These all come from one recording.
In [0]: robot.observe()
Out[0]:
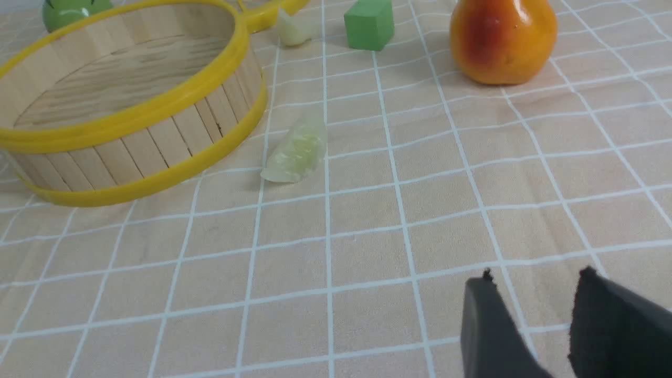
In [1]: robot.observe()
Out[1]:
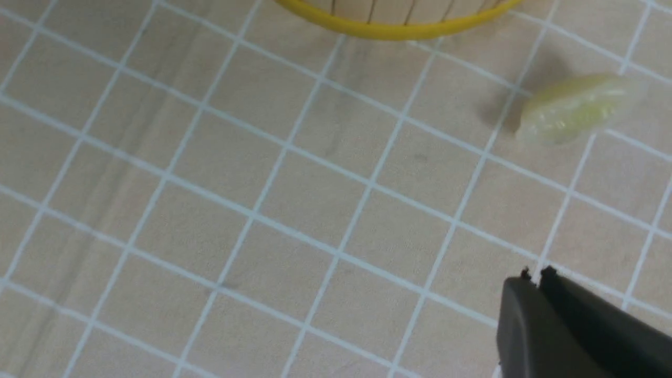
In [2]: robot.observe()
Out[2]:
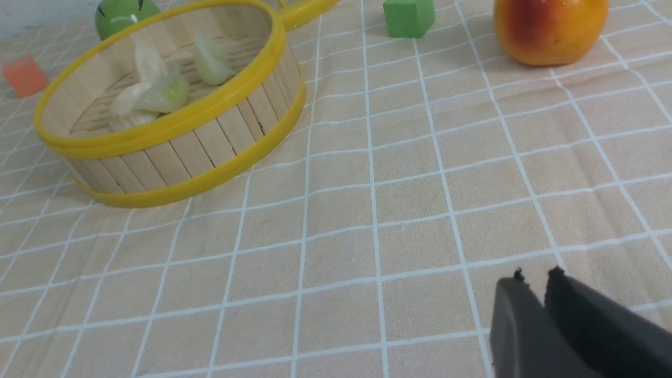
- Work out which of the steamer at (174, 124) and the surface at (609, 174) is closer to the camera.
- The surface at (609, 174).
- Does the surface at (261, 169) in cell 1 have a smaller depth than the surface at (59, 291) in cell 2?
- Yes.
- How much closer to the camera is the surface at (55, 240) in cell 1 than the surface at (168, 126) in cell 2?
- 9.6 cm.
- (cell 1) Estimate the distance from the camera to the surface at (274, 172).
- 25.2 cm.
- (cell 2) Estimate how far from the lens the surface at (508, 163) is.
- 31.5 cm.
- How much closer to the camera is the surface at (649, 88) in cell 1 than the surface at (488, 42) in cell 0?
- 9.1 cm.
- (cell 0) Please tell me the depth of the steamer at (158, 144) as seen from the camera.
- 34.5 cm.
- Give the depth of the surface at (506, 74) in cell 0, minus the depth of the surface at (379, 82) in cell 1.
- 11.2 cm.
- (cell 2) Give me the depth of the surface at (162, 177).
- 36.8 cm.
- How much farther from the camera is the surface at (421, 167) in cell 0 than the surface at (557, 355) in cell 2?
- 25.3 cm.
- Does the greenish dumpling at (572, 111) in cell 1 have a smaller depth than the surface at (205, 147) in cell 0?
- Yes.
